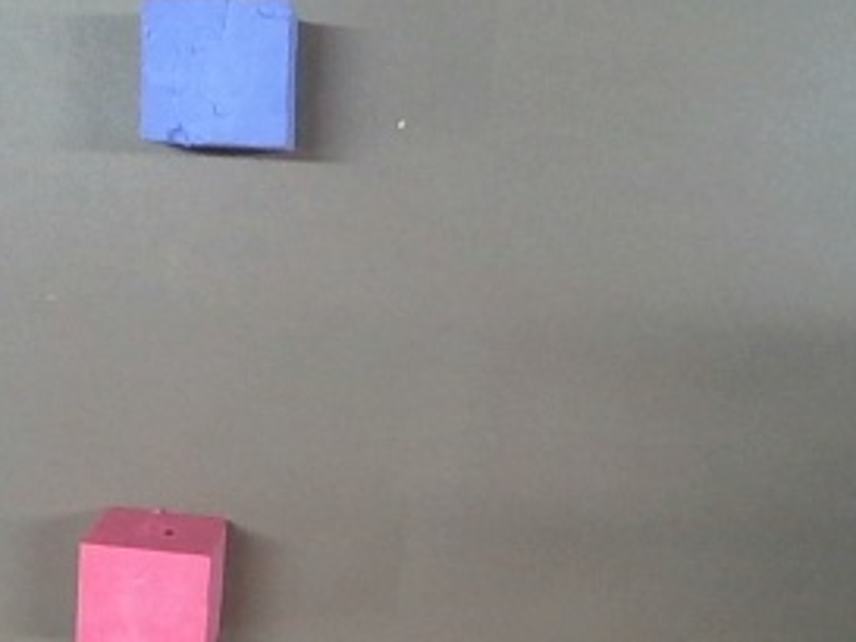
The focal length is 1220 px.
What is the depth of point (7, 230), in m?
0.57
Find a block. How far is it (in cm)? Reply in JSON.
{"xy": [217, 51], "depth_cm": 49.9}
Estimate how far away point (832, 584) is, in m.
0.60
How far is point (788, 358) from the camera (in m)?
0.57
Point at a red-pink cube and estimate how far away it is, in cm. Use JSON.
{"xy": [155, 565], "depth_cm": 55.2}
